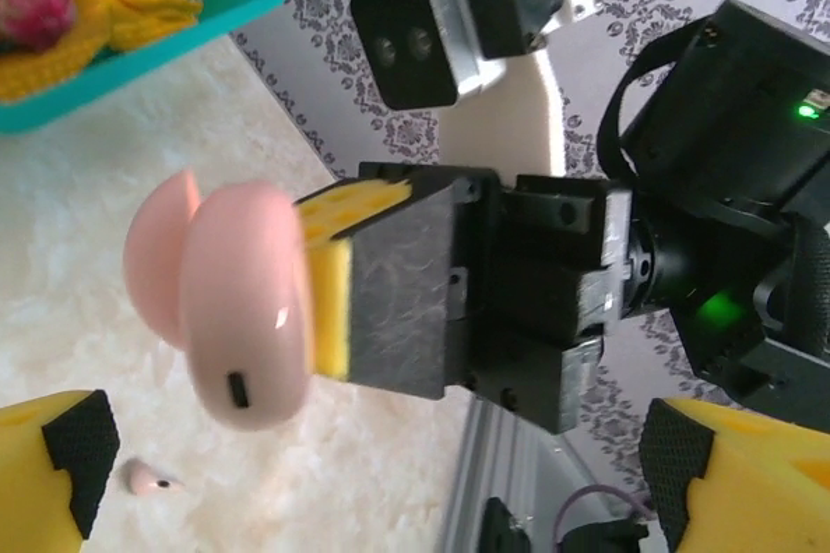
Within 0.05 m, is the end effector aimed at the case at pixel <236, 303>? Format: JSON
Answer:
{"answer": true}
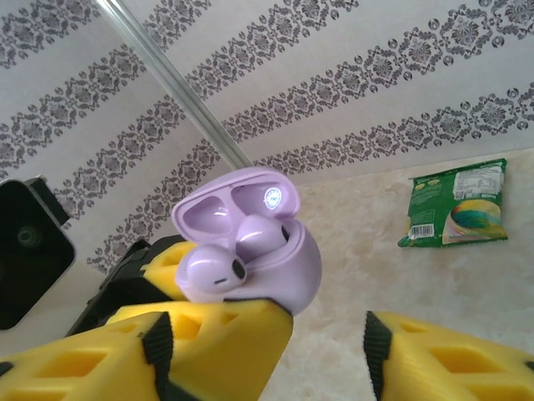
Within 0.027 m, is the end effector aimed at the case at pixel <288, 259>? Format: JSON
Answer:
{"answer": true}
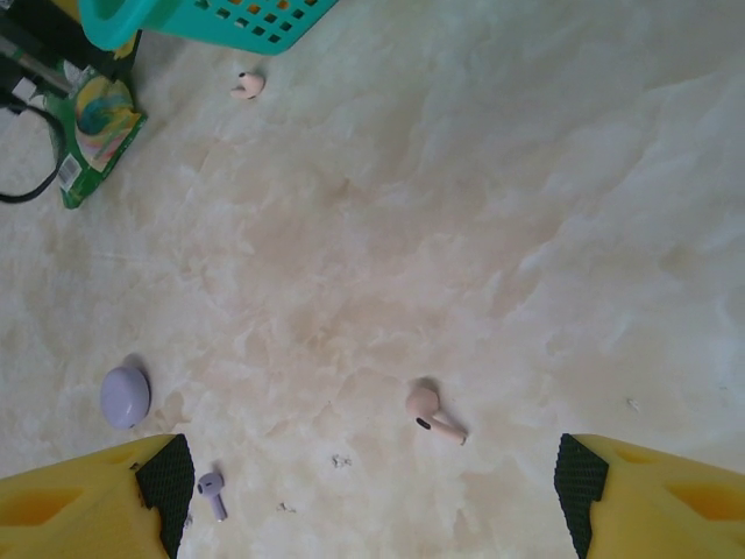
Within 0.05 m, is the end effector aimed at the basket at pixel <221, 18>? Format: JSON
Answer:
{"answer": false}
